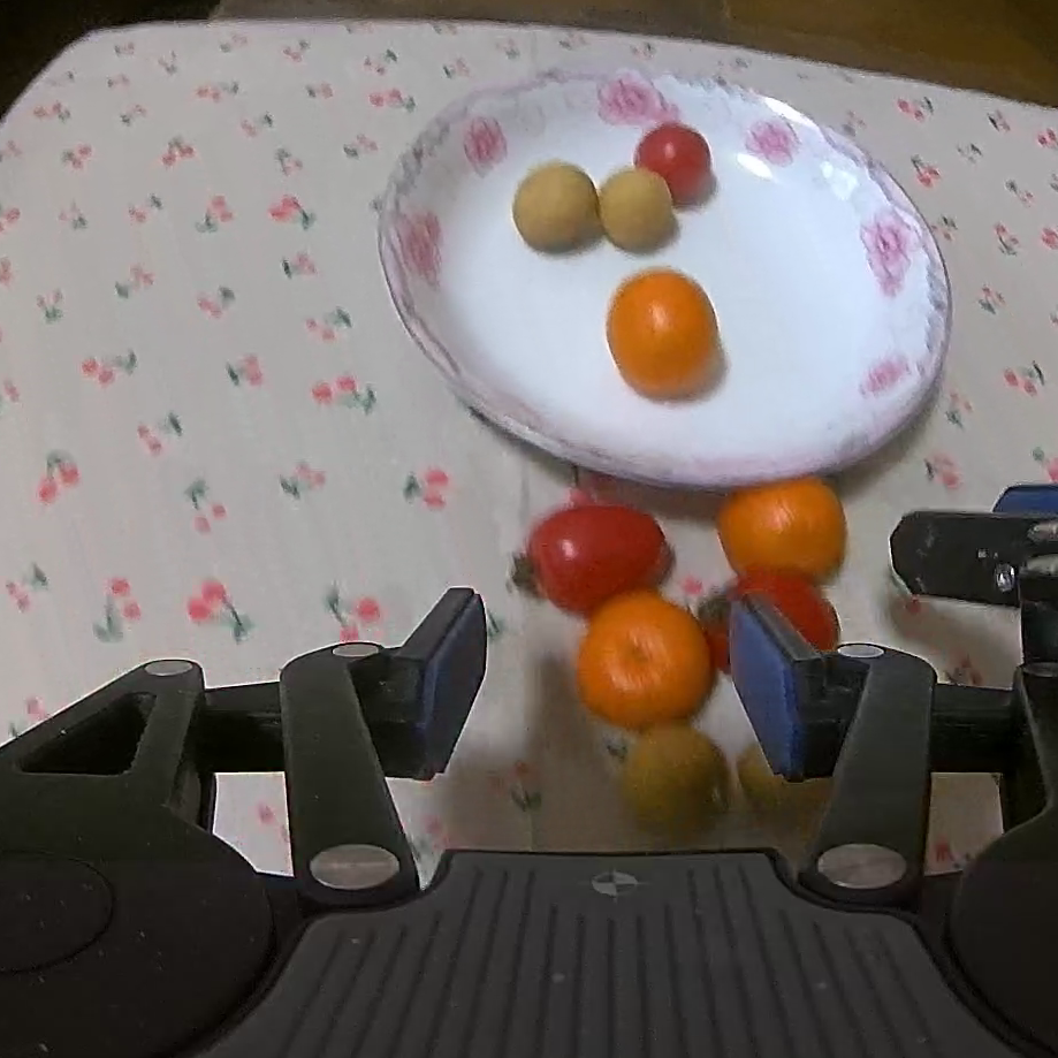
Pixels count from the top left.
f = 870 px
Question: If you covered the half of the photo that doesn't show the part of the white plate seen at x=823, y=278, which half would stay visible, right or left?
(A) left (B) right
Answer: B

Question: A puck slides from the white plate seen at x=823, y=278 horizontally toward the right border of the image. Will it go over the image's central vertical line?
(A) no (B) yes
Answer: A

